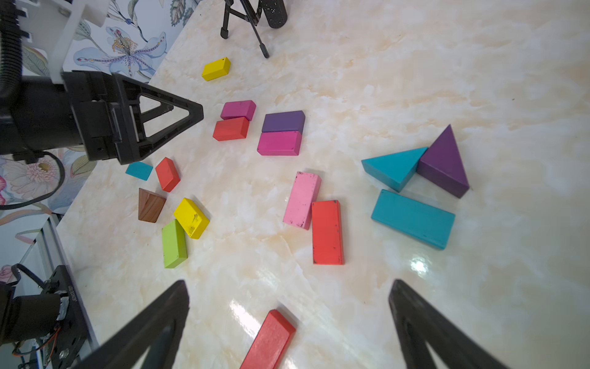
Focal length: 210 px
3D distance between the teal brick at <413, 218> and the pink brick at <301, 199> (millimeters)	112
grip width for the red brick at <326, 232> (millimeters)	31
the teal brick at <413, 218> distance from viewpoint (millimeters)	185
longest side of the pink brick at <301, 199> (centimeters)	6.0
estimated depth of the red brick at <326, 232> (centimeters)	21.5
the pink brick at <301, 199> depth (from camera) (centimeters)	24.1
